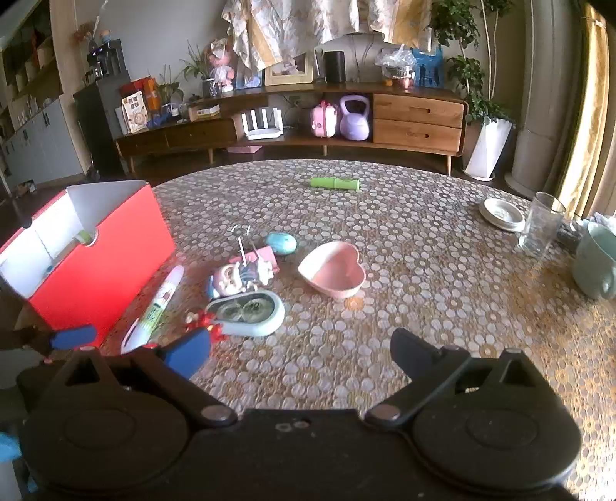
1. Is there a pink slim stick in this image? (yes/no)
No
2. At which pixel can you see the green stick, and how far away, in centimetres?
column 335, row 182, 45 cm
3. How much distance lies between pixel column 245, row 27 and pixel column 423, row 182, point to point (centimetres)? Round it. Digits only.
167
